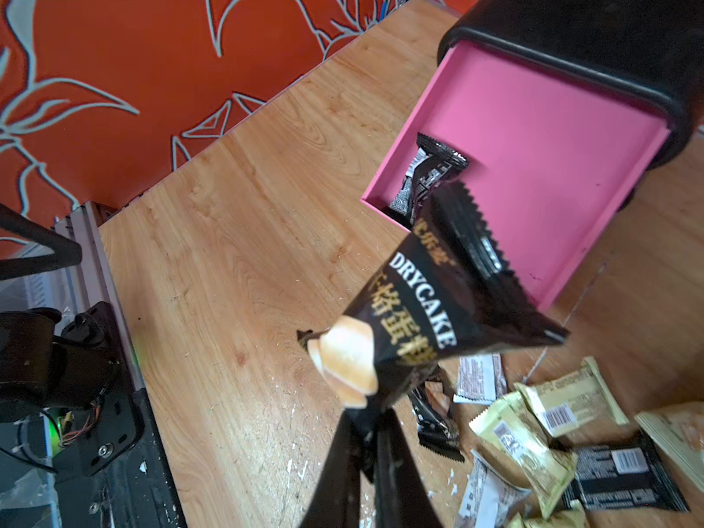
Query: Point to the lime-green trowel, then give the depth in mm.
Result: I can't find the lime-green trowel in this picture.
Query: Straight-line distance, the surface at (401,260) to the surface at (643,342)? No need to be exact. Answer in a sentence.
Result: The distance of the surface at (401,260) from the surface at (643,342) is about 343mm.
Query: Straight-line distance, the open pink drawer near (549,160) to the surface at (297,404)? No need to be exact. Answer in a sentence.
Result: The surface at (297,404) lies at a distance from the open pink drawer near (549,160) of about 330mm.
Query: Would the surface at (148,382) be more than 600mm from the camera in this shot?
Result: No
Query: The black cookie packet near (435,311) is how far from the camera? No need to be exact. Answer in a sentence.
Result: The distance between the lens and the black cookie packet near (435,311) is 69mm.
